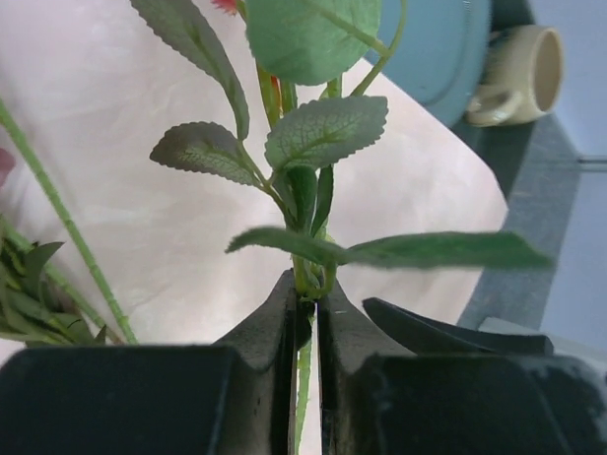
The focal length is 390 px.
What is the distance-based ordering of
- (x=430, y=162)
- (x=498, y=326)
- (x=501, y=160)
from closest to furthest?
(x=430, y=162)
(x=501, y=160)
(x=498, y=326)

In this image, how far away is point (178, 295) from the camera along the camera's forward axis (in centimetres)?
26.7

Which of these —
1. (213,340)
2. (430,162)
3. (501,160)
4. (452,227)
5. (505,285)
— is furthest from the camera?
(505,285)

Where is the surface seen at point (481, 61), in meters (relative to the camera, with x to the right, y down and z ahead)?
(0.183, -0.171, 0.392)

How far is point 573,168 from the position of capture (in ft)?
2.485

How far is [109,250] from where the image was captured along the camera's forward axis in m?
0.236

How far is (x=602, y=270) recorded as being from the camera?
0.737 meters

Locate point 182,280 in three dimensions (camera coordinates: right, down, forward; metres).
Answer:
(-0.083, 0.036, 0.268)

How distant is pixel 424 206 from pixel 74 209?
0.853 feet

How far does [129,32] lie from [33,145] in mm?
82

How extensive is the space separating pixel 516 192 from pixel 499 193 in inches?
10.65

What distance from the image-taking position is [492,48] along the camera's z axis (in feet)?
1.285

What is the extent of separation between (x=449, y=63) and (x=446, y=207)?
14.5 centimetres

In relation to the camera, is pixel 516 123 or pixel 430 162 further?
pixel 516 123

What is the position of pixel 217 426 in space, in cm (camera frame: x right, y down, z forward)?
(-0.8, 1.8, 3.5)

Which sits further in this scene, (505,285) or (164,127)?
(505,285)

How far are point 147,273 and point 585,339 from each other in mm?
824

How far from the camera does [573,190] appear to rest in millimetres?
769

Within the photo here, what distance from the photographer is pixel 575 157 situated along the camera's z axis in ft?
2.485

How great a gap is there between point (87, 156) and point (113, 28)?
0.073 m

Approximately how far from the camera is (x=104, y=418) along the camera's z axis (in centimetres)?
3.0

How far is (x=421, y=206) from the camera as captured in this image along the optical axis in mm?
331

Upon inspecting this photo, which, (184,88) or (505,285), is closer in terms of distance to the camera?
(184,88)
